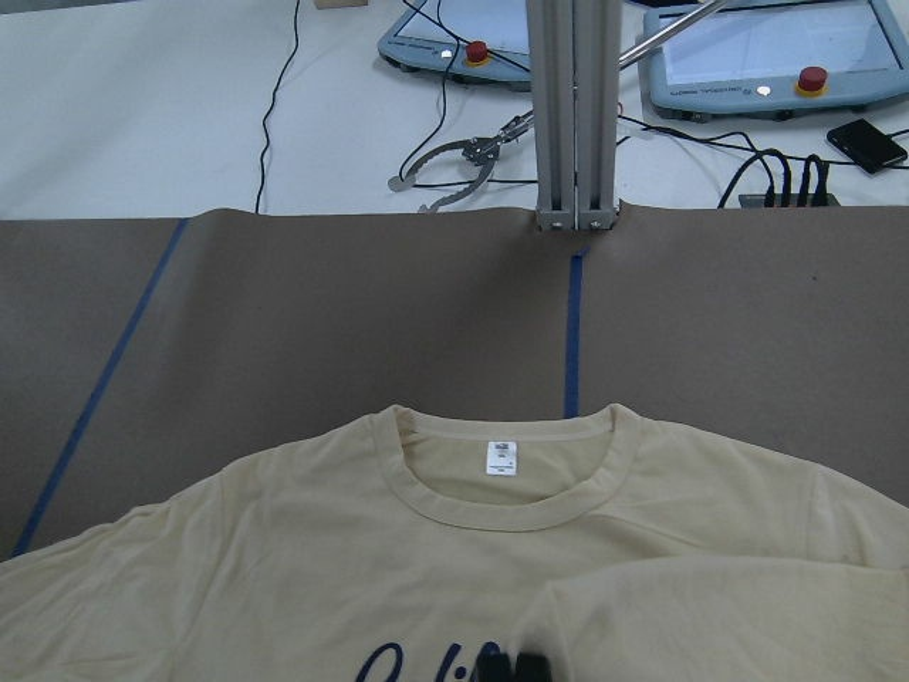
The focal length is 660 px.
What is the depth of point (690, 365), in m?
0.49
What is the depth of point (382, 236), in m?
0.62
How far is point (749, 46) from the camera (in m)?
0.82
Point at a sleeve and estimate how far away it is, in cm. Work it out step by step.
Pixel: (857, 526)
Endpoints: (855, 565), (864, 484)
Apparent size = √((864 − 855)² + (565 − 484)²) = 81 px
Actual size ≈ 5.3 cm
Depth = focal length × actual size / apparent size = 660 × 5.3 / 81 = 43.2 cm
